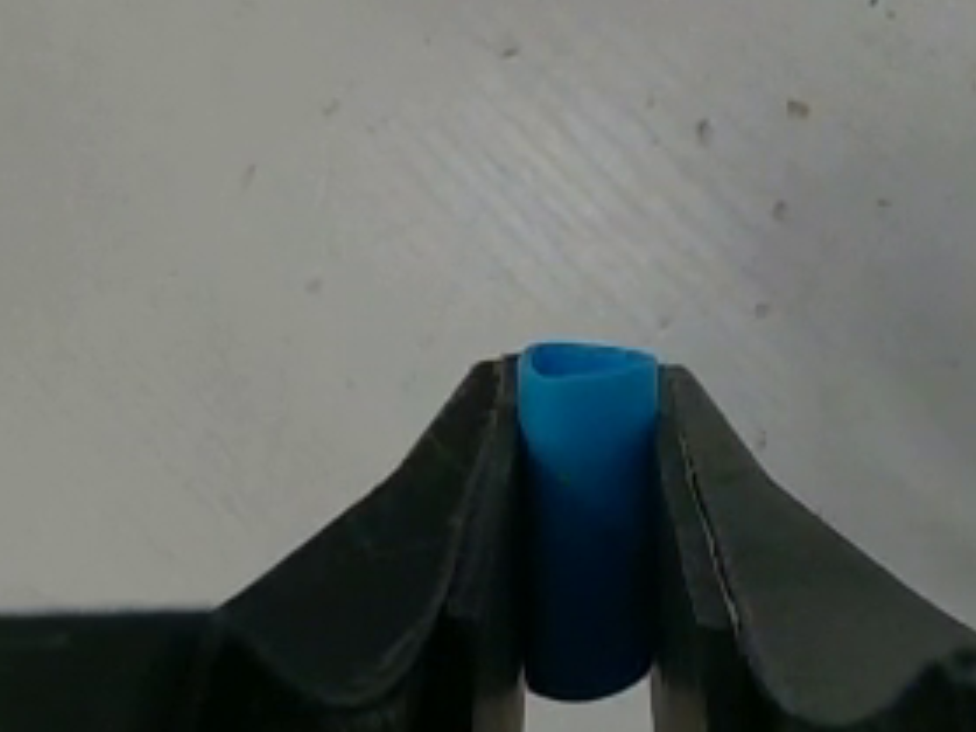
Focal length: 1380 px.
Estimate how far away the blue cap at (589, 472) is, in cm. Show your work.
Actual size ≈ 3.2 cm
Opposite edges: (589, 344), (589, 698)
Size in the image = 698 − 344 = 354 px
Depth = focal length × actual size ÷ size in the image = 1380 × 3.2 ÷ 354 = 12.5 cm
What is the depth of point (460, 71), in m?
0.236
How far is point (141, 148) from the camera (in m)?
0.261
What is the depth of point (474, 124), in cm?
23.5
